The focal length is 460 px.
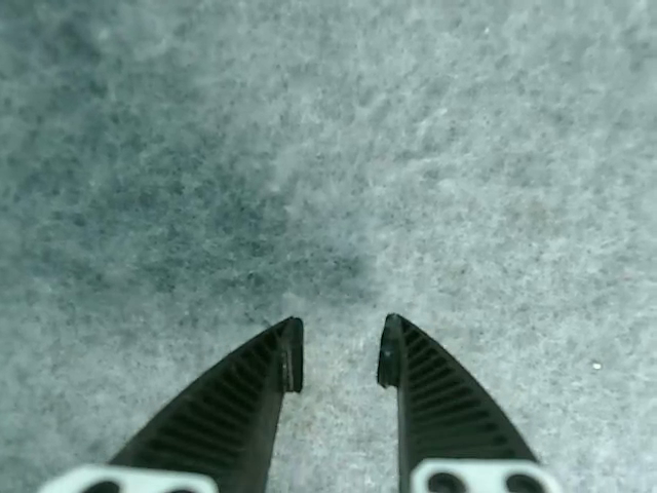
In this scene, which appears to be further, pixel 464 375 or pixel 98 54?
pixel 98 54

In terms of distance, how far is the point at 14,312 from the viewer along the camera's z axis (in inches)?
5.30

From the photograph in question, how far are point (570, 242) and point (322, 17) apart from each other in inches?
3.56

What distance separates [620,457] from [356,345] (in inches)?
3.52

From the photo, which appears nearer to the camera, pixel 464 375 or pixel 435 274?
pixel 464 375

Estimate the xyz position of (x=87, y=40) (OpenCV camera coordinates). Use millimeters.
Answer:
(-65, -53, 120)

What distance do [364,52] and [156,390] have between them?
0.113 m

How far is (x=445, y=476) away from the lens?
74 millimetres

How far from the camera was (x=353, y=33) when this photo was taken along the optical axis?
0.120 metres

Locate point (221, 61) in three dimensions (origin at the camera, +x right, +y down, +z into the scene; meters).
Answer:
(-0.031, -0.048, 0.121)

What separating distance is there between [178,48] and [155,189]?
3.7 centimetres

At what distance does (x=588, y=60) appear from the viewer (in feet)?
0.397

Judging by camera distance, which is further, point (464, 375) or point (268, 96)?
point (268, 96)

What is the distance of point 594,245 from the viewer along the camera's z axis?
13.1 cm

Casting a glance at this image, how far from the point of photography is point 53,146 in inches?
4.94

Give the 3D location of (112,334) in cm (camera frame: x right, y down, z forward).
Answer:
(-6.7, 2.6, 13.6)

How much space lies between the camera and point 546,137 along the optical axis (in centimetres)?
12.5

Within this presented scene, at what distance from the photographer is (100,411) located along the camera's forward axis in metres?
0.140

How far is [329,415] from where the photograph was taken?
0.140 metres

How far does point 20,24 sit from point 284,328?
105 mm
